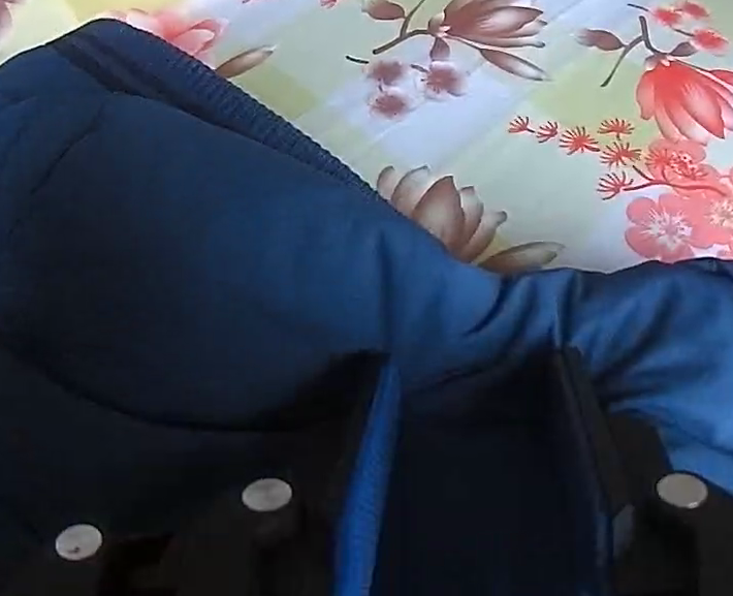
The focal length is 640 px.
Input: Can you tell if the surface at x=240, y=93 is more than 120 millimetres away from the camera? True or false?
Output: true
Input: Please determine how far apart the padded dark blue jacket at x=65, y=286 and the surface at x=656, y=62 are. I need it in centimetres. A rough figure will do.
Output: roughly 24 centimetres
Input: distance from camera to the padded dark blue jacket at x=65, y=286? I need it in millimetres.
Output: Roughly 120 millimetres.
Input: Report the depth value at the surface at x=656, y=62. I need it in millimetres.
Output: Estimated at 242 millimetres.
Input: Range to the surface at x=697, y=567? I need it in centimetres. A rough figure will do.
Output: Its depth is about 6 centimetres.
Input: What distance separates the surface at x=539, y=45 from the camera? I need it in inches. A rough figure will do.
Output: It's roughly 10 inches from the lens.
